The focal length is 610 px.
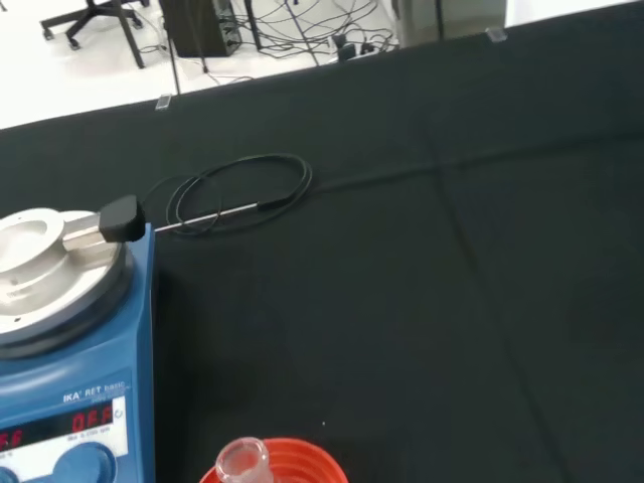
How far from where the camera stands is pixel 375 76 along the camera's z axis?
33.20 inches

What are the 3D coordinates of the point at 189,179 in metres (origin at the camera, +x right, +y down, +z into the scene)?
(-0.158, -0.073, 0.717)

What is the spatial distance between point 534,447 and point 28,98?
2.977 metres

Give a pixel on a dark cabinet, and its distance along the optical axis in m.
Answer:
[196, 24], 2.728 m

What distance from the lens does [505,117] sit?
699mm

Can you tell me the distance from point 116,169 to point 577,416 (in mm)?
597

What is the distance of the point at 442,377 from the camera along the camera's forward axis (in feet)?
1.439

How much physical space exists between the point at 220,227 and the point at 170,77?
2.295 metres

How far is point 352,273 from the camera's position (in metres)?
0.543

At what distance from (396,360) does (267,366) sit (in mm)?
100

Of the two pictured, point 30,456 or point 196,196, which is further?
point 196,196

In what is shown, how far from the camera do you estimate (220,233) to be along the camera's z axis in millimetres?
624

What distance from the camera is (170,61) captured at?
2886mm

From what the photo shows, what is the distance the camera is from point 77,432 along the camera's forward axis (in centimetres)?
40.4

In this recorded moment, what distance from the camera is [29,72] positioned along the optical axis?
3.096m

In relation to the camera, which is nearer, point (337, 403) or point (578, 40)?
point (337, 403)

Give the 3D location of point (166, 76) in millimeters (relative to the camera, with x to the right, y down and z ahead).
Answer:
(-706, -739, 2756)

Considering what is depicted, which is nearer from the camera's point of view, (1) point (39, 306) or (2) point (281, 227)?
(1) point (39, 306)
